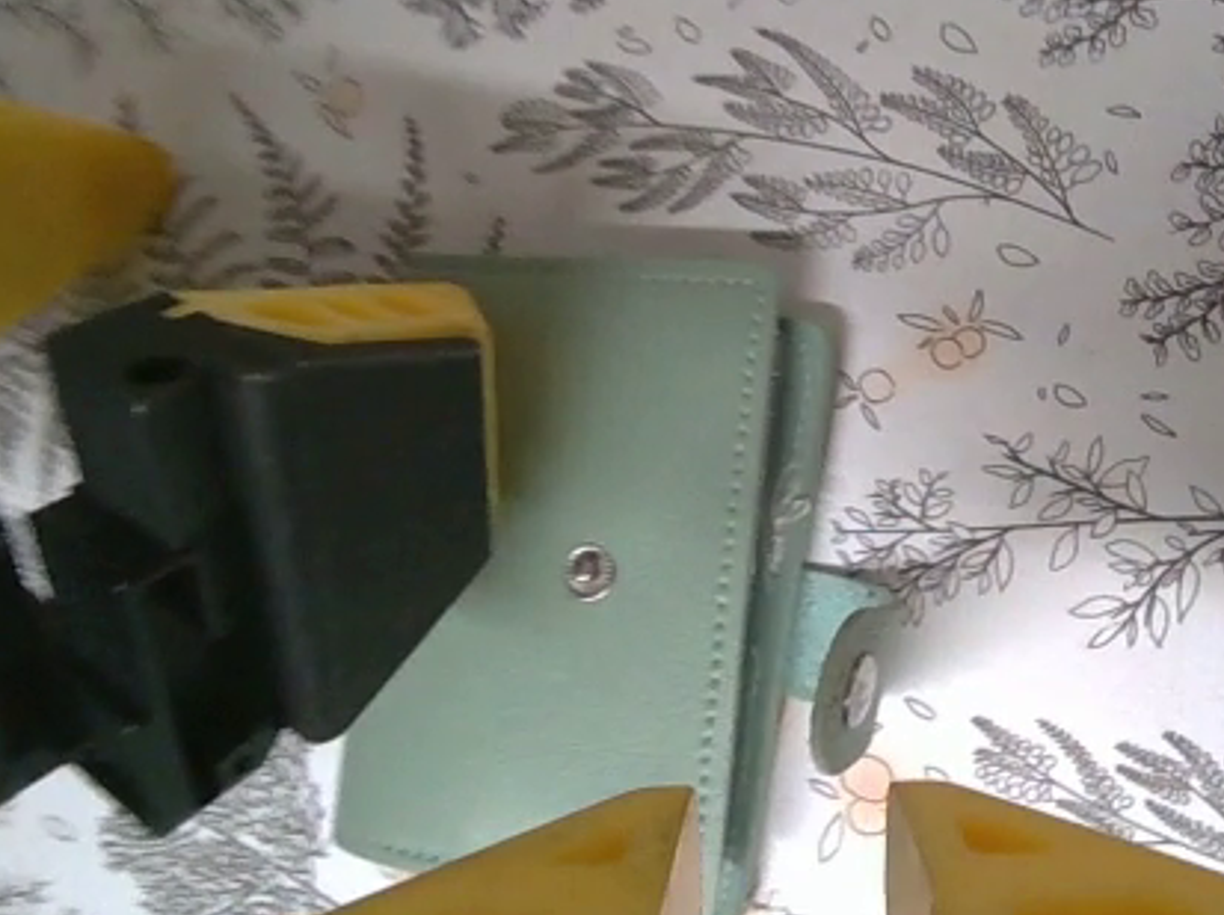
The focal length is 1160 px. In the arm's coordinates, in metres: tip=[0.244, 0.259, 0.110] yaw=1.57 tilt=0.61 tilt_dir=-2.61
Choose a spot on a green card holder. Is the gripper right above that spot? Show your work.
Green card holder: pixel (629, 641)
Going straight down, the gripper lands at: (988, 660)
Error right in the picture ~ -0.053 m
Error up in the picture ~ 0.004 m
Picture right, in the arm's axes = (cos(yaw), sin(yaw)) = (cos(1.57), sin(1.57)) = (0.001, 1.000)
Picture up, in the arm's axes = (-sin(yaw), cos(yaw)) = (-1.000, 0.001)
Move = error right * picture right + error up * picture up = -0.053 * (0.001, 1.000) + 0.004 * (-1.000, 0.001) = (-0.004, -0.053) m
Target = tip + move = (0.244, 0.259) + (-0.004, -0.053) = (0.240, 0.206) m
Length of the move = sqrt((-0.004)**2 + (-0.053)**2) = 0.053 m
Lined up (within 0.02 m)? 0.053 >= 0.02, so no
